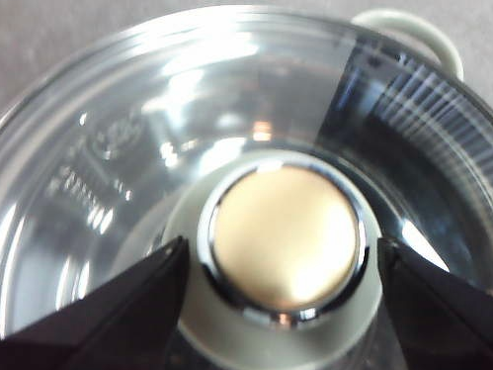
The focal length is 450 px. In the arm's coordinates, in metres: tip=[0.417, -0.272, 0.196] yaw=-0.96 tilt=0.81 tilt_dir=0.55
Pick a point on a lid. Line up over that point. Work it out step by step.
Lid: pixel (149, 138)
Where the gripper would land: (282, 249)
Gap right in the image: about -0.063 m
Gap up in the image: about 0.074 m
Image right, in the arm's axes = (cos(yaw), sin(yaw)) = (cos(-0.96), sin(-0.96)) = (0.574, -0.819)
Image up, in the arm's axes = (-sin(yaw), cos(yaw)) = (0.819, 0.574)
Move = gap right * image right + gap up * image up = -0.063 * (0.574, -0.819) + 0.074 * (0.819, 0.574) = (0.024, 0.094) m
New position = tip + move = (0.417, -0.272) + (0.024, 0.094) = (0.441, -0.178) m
Distance to move = sqrt(0.024^2 + 0.094^2) = 0.097 m
Lined up before the move (within 0.02 m)? 0.097 >= 0.02, so no
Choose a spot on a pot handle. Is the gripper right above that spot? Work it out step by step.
Pot handle: pixel (377, 19)
Where the gripper would land: (282, 249)
Gap right in the image: about 0.056 m
Gap up in the image: about 0.144 m
Image right, in the arm's axes = (cos(yaw), sin(yaw)) = (cos(-0.96), sin(-0.96)) = (0.574, -0.819)
Image up, in the arm's axes = (-sin(yaw), cos(yaw)) = (0.819, 0.574)
Move = gap right * image right + gap up * image up = 0.056 * (0.574, -0.819) + 0.144 * (0.819, 0.574) = (0.150, 0.037) m
New position = tip + move = (0.417, -0.272) + (0.150, 0.037) = (0.567, -0.235) m
Distance to move = sqrt(0.150^2 + 0.037^2) = 0.154 m
Lined up (within 0.02 m)? 0.154 >= 0.02, so no
